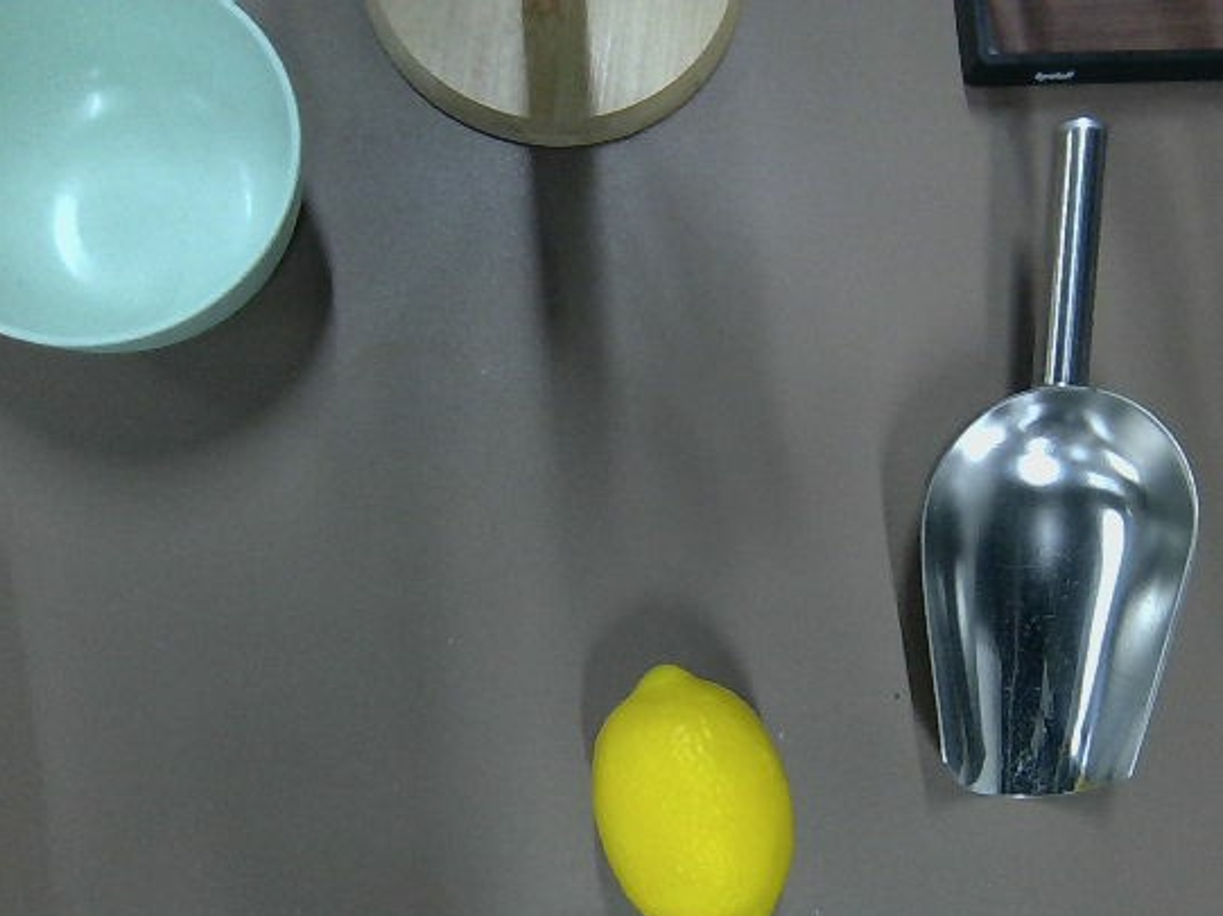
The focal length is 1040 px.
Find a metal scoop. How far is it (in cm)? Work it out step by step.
Pixel: (1059, 525)
Edges: (943, 456), (1183, 456)
Span in the image = 1183 − 943 = 240 px
Actual span ≈ 8.2 cm
Distance from the camera = focal length × actual span / span in the image = 1040 × 8.2 / 240 = 35.5 cm
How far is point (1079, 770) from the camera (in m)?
0.37
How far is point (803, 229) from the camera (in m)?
0.41
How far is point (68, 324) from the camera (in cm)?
35.9
